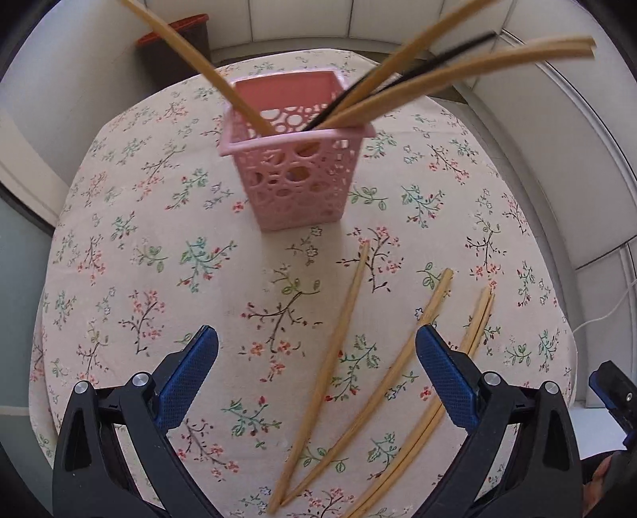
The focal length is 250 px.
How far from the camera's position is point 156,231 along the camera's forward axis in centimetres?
19.1

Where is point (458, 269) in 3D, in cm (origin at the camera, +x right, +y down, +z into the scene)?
(12.3, 0.8, 19.1)

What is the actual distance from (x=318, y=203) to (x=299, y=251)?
0.138ft

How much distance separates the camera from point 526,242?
0.21 metres

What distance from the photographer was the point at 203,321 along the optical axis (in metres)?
0.17

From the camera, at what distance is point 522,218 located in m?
0.22

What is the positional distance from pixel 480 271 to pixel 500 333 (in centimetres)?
6.2

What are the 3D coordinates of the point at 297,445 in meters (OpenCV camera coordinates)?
(-0.015, 0.131, 0.138)

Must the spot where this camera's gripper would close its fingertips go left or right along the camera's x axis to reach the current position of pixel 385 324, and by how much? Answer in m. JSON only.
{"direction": "right", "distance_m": 0.050}

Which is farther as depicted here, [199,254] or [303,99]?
[199,254]

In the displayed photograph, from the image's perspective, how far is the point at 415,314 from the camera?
0.579 feet

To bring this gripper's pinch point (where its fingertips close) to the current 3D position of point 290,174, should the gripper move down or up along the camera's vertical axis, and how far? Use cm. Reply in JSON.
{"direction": "up", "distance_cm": 8.4}

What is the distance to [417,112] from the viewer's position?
0.27 meters

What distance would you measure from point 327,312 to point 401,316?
57 mm

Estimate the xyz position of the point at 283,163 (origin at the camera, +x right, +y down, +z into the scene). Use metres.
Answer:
(-0.019, -0.051, 0.120)

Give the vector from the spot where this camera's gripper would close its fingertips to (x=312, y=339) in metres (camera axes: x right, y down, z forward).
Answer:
(-0.004, 0.021, 0.037)

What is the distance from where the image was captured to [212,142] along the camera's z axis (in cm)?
22.9

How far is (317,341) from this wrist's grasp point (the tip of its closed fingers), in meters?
0.04

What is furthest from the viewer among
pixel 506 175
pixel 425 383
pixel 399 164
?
pixel 506 175

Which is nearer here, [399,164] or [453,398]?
[453,398]

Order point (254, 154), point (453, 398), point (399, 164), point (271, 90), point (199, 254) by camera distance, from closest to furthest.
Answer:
1. point (453, 398)
2. point (254, 154)
3. point (271, 90)
4. point (199, 254)
5. point (399, 164)

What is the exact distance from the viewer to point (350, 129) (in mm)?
106

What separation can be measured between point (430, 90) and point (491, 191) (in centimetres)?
22.8

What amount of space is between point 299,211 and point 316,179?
1.49 inches

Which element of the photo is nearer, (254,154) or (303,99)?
(254,154)

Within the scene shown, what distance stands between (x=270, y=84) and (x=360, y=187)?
0.396 ft

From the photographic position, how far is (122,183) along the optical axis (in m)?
0.21
